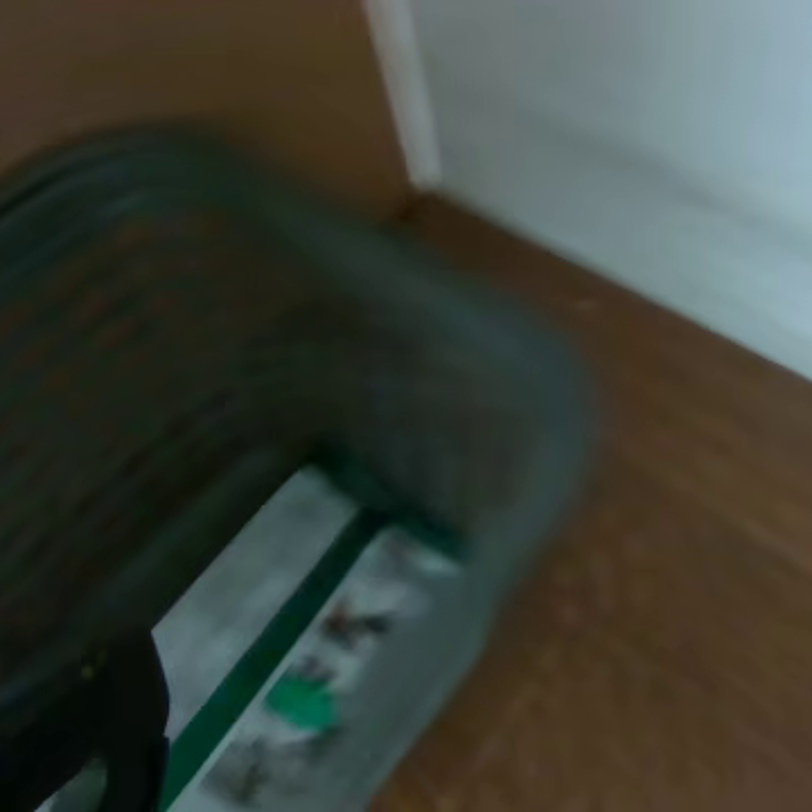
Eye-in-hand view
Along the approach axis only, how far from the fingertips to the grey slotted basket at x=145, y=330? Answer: Close to 32.3 centimeters.
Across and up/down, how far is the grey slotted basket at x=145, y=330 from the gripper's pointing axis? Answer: It's 21.3 centimeters left and 7.2 centimeters down in the gripper's frame.
